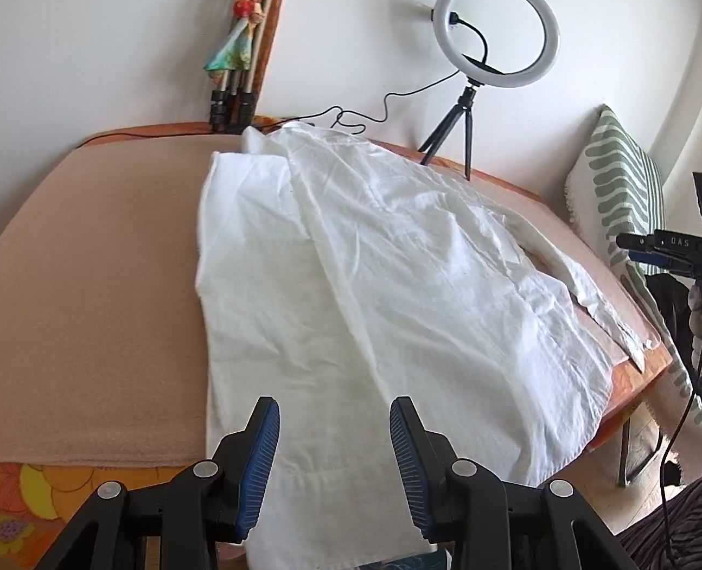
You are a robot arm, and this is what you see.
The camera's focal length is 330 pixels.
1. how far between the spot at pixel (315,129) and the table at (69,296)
47.5 cm.
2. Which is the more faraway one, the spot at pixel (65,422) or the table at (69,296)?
The table at (69,296).
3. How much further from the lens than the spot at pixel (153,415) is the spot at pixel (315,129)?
38.5 cm.
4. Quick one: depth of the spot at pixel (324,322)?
24.1 cm.
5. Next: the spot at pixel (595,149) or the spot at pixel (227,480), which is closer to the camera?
The spot at pixel (227,480).
